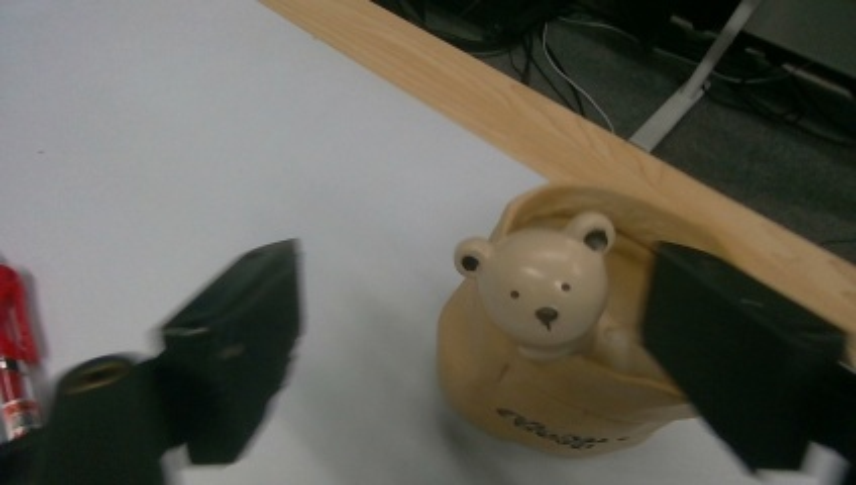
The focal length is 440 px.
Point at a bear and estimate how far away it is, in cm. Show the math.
Position in the image: (536, 271)
Opposite edges: (531, 228), (561, 356)
Size in pixels = sqrt((561 - 531)^2 + (356 - 228)^2) = 131 px
Actual size: about 2.6 cm
Distance = focal length * actual size / size in pixels = 440 * 2.6 / 131 = 8.7 cm
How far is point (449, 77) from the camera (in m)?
0.333
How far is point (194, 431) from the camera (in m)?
0.066
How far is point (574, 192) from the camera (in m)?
0.131
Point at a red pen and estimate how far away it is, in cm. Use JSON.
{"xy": [23, 419], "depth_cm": 14.1}
